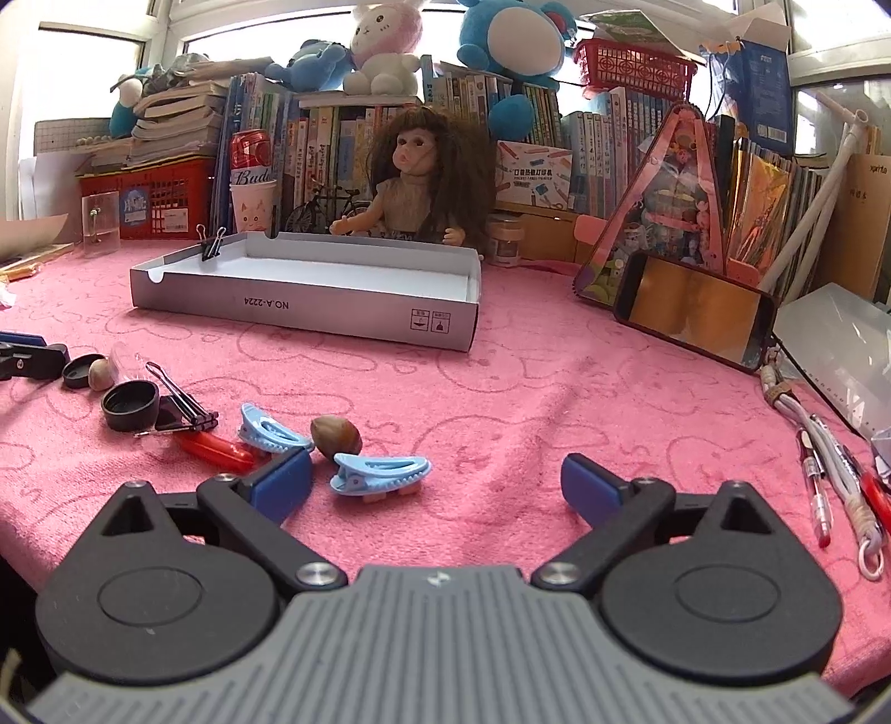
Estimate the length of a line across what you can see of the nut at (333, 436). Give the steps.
Actual span ≈ 1.9 cm
Opposite edges: (313, 442), (357, 429)
Span in the image = sqrt((357 - 313)^2 + (442 - 429)^2) = 46 px
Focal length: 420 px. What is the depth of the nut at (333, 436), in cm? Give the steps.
Distance = focal length * actual span / span in the image = 420 * 1.9 / 46 = 17.3 cm
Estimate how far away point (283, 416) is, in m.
0.196
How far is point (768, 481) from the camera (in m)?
0.171
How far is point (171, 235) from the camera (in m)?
0.633
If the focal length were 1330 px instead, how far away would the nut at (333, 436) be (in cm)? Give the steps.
Distance = focal length * actual span / span in the image = 1330 * 1.9 / 46 = 54.9 cm
